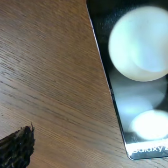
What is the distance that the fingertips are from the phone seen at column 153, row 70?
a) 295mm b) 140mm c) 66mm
c
